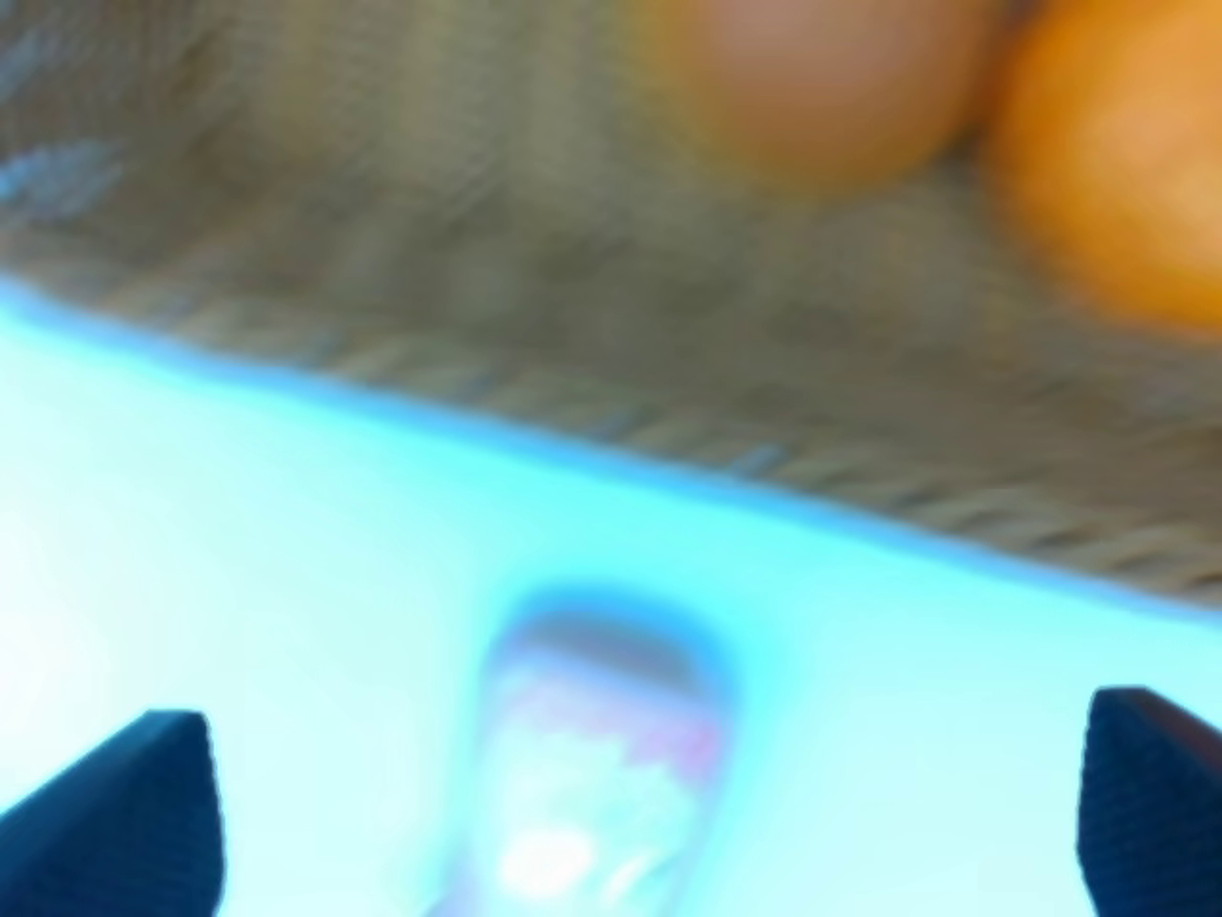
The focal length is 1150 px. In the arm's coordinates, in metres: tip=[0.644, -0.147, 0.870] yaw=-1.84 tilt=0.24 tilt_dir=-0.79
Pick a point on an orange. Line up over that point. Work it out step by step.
Orange: pixel (816, 96)
Going straight down, the gripper lands at: (546, 479)
Gap right in the image: about 0.049 m
Gap up in the image: about 0.081 m
Image right, in the arm's axes = (cos(yaw), sin(yaw)) = (cos(-1.84), sin(-1.84)) = (-0.266, -0.964)
Image up, in the arm's axes = (-sin(yaw), cos(yaw)) = (0.964, -0.266)
Move = gap right * image right + gap up * image up = 0.049 * (-0.266, -0.964) + 0.081 * (0.964, -0.266) = (0.065, -0.069) m
Goal = tip + move = (0.644, -0.147) + (0.065, -0.069) = (0.709, -0.216) m
Distance to move = sqrt(0.065^2 + (-0.069)^2) = 0.095 m
Lined up to begin with (within 0.02 m)? 0.095 >= 0.02, so no
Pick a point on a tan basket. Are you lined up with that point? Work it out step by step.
Tan basket: pixel (426, 199)
Going straight down, the gripper lands at: (546, 479)
Gap right in the image: about -0.026 m
Gap up in the image: about 0.063 m
Image right, in the arm's axes = (cos(yaw), sin(yaw)) = (cos(-1.84), sin(-1.84)) = (-0.266, -0.964)
Image up, in the arm's axes = (-sin(yaw), cos(yaw)) = (0.964, -0.266)
Move = gap right * image right + gap up * image up = -0.026 * (-0.266, -0.964) + 0.063 * (0.964, -0.266) = (0.068, 0.008) m
Goal = tip + move = (0.644, -0.147) + (0.068, 0.008) = (0.712, -0.139) m
Distance to move = sqrt(0.068^2 + 0.008^2) = 0.068 m
Lined up (within 0.02 m)? 0.068 >= 0.02, so no
